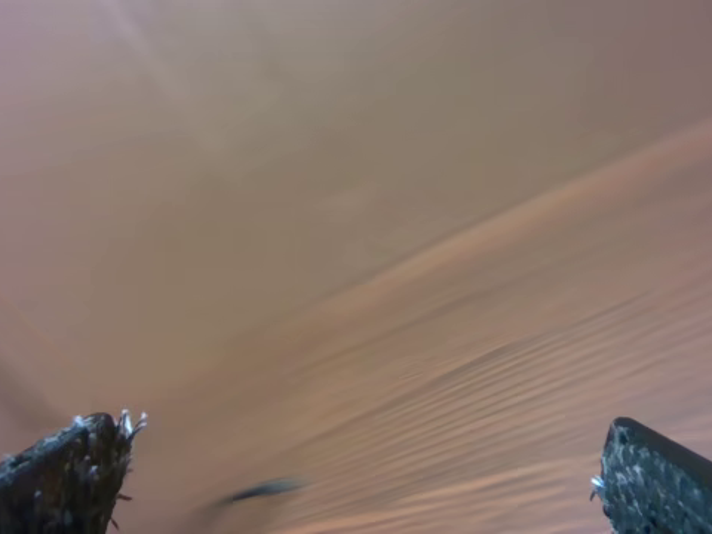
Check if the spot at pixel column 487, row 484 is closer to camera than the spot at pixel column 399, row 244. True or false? true
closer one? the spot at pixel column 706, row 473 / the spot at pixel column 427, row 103 the spot at pixel column 706, row 473
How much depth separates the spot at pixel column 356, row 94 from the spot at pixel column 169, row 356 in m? 0.271 meters
